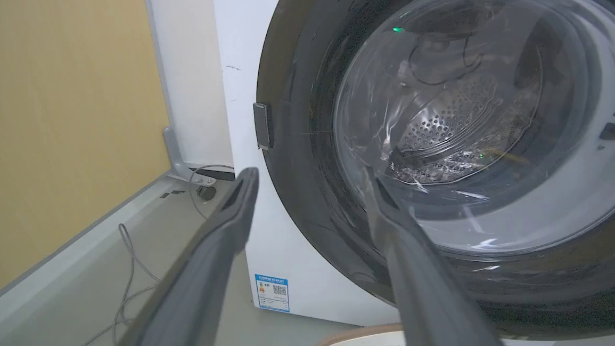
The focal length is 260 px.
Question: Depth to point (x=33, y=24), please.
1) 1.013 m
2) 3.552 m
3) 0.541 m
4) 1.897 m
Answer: 3

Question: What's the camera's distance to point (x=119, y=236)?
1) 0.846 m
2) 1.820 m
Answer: 1

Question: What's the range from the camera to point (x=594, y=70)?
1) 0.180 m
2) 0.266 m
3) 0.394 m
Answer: 2

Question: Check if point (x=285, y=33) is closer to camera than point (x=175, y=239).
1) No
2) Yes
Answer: 2

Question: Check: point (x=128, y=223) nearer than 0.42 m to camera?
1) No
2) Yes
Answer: 1

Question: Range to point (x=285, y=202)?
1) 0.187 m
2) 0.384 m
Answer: 2

